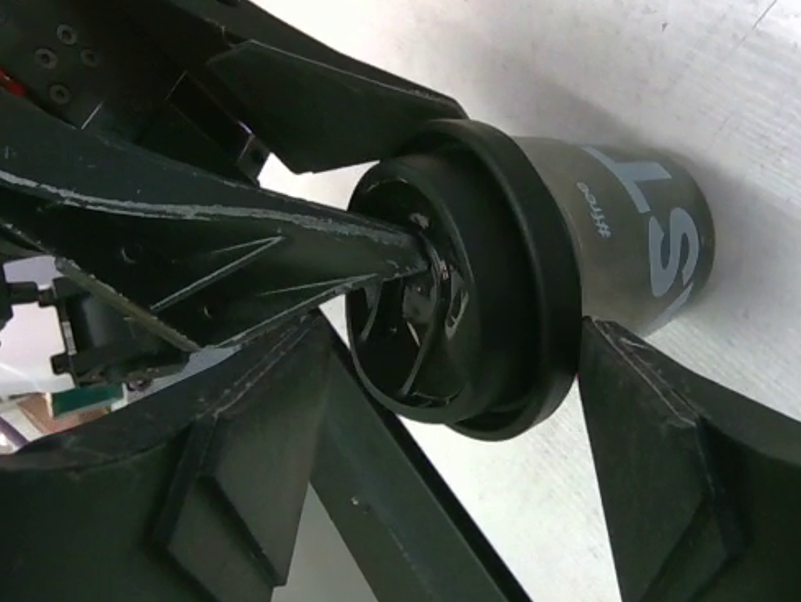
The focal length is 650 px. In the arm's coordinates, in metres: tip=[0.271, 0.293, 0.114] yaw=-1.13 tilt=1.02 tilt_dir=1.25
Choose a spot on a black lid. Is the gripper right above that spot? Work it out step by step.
Black lid: pixel (463, 345)
Where the gripper would land: (456, 298)
Offset right in the image ~ 0.004 m
Offset up in the image ~ -0.010 m
Image right, in the arm's axes = (cos(yaw), sin(yaw)) = (cos(-1.13), sin(-1.13)) = (0.427, -0.904)
Image up, in the arm's axes = (-sin(yaw), cos(yaw)) = (0.904, 0.427)
Move = offset right * image right + offset up * image up = 0.004 * (0.427, -0.904) + (-0.010) * (0.904, 0.427) = (-0.007, -0.008) m
Target = tip + move = (0.271, 0.293) + (-0.007, -0.008) = (0.264, 0.285) m
Length of the move = sqrt((-0.007)**2 + (-0.008)**2) = 0.011 m
Lined up (within 0.02 m)? 0.011 < 0.02, so yes
